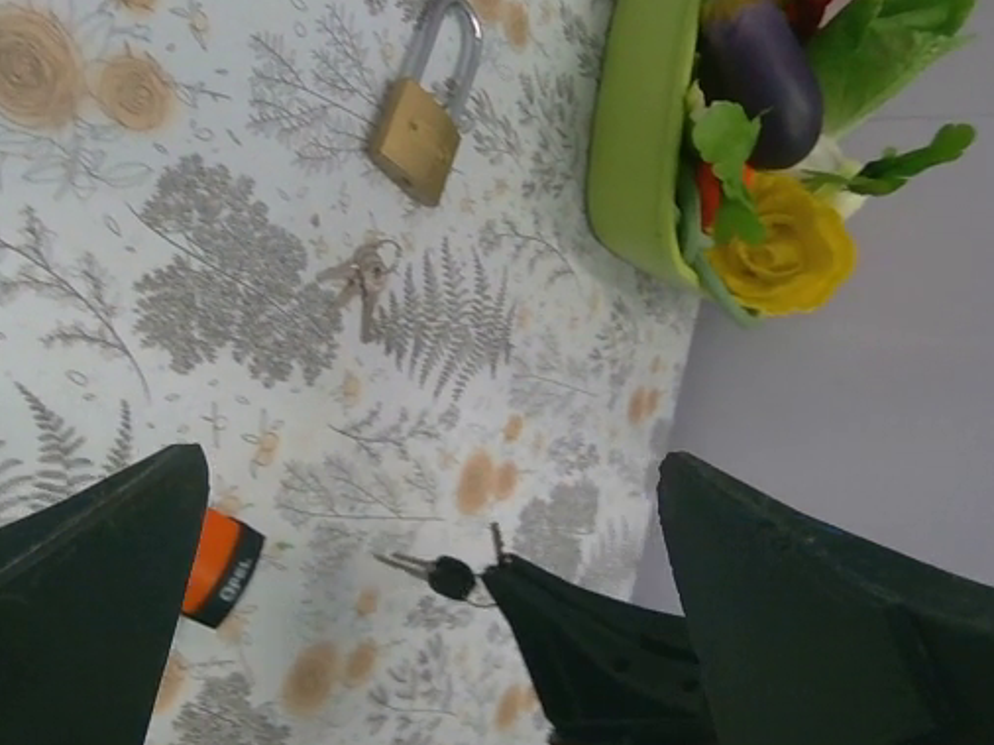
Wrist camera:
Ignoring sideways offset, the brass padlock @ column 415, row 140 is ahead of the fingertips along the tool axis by 11 in.
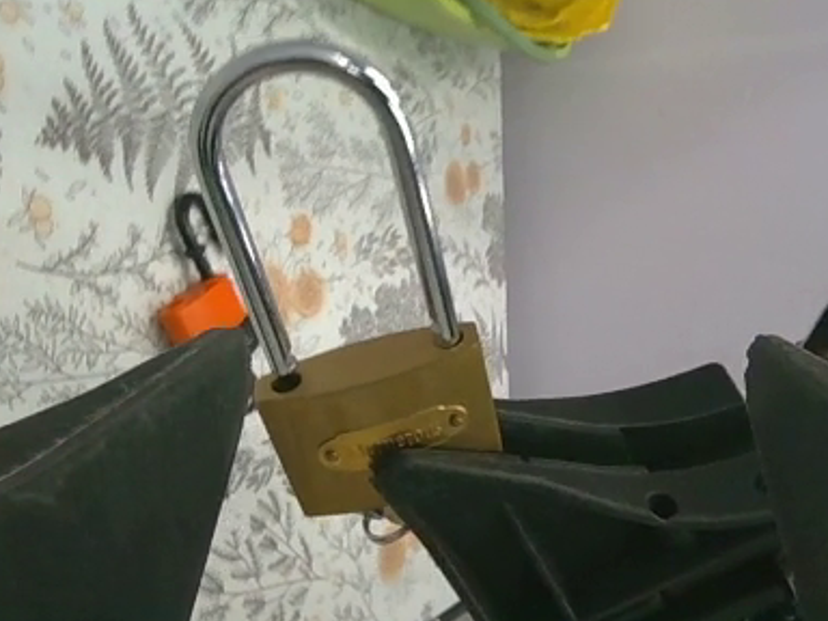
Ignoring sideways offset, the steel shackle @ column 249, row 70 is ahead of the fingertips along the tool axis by 2 in.
